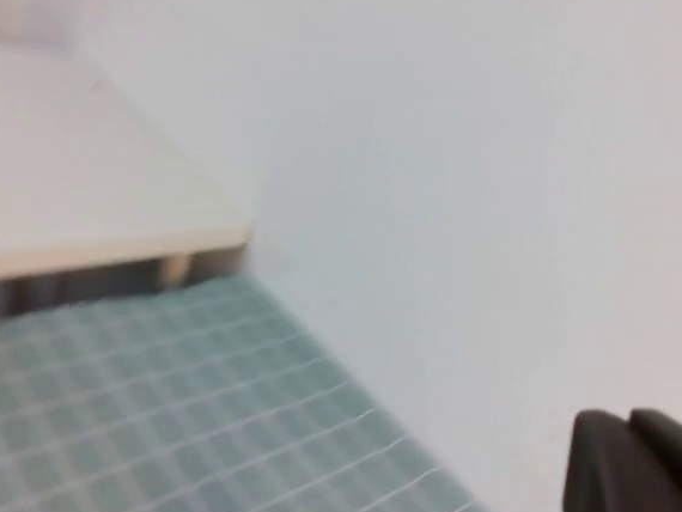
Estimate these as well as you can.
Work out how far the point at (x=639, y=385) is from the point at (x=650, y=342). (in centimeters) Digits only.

3.7

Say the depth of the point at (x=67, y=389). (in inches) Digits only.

25.8

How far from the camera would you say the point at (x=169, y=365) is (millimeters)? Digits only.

718

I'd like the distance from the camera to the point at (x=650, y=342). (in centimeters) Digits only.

54.2

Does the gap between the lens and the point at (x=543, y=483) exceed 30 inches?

nope

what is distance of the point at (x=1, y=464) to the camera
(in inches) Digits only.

22.5

